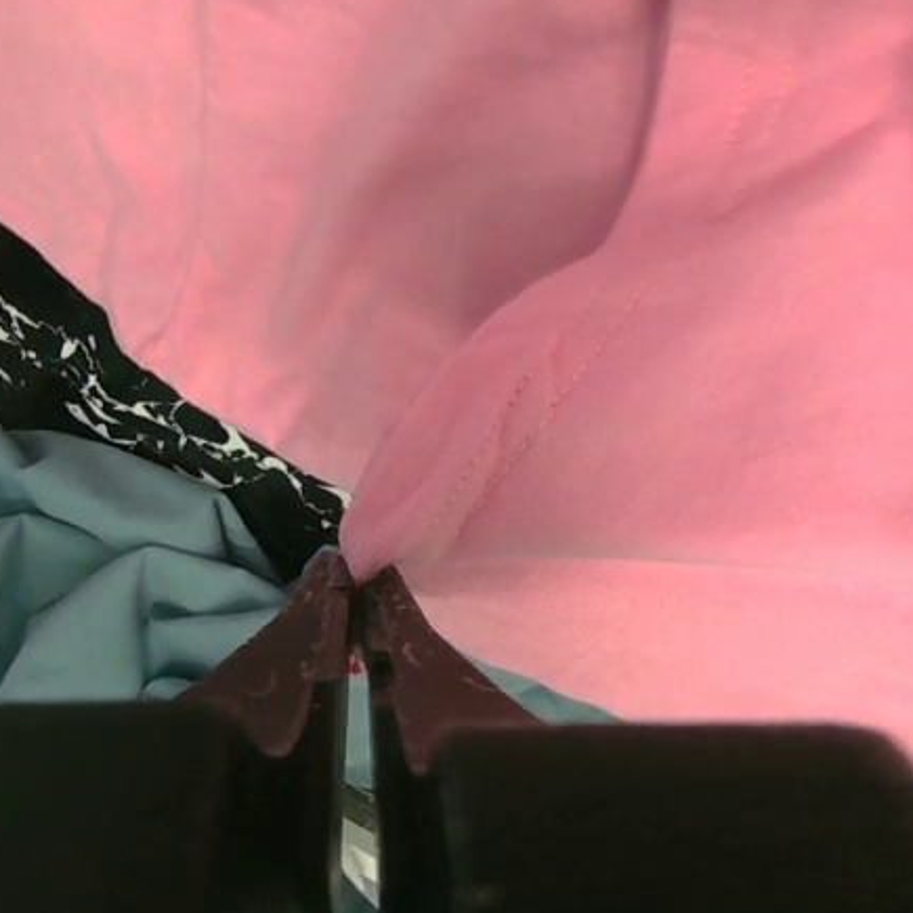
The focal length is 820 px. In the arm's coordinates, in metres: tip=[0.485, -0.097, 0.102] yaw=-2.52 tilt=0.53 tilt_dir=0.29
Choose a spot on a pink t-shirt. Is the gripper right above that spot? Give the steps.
Pink t-shirt: pixel (620, 263)
Where the gripper would land: (534, 352)
Offset right in the image: about 0.018 m
Offset up in the image: about 0.034 m
Image right, in the arm's axes = (cos(yaw), sin(yaw)) = (cos(-2.52), sin(-2.52)) = (-0.813, -0.582)
Image up, in the arm's axes = (-sin(yaw), cos(yaw)) = (0.582, -0.813)
Move = offset right * image right + offset up * image up = 0.018 * (-0.813, -0.582) + 0.034 * (0.582, -0.813) = (0.005, -0.038) m
Goal = tip + move = (0.485, -0.097) + (0.005, -0.038) = (0.490, -0.135) m
Distance to move = sqrt(0.005^2 + (-0.038)^2) = 0.038 m
Lined up (within 0.02 m)? 0.038 >= 0.02, so no
